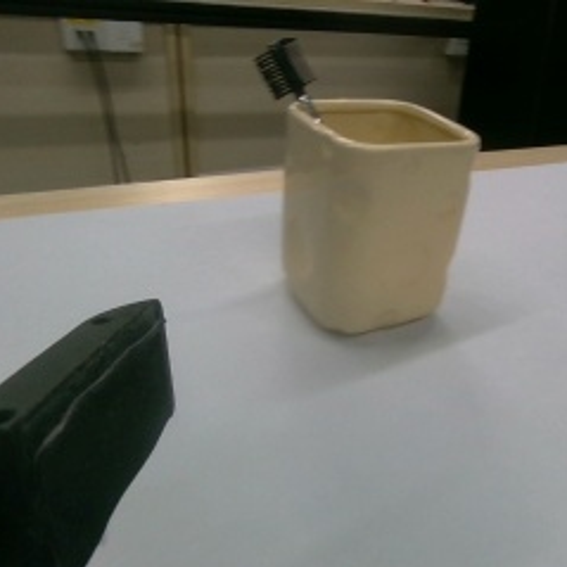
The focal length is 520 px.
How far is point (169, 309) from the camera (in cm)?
28.8
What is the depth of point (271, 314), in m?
0.295
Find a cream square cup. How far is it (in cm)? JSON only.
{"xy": [380, 160], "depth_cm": 22.5}
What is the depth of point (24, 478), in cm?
5.7
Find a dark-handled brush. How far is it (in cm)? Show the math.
Location: (285, 69)
Opposite edges: (273, 92), (311, 73)
Span in the image = √((311 - 273)² + (92 - 73)²) = 42 px
Real span ≈ 2.3 cm
Distance from the camera = focal length × real span / span in the image = 520 × 2.3 / 42 = 28.5 cm
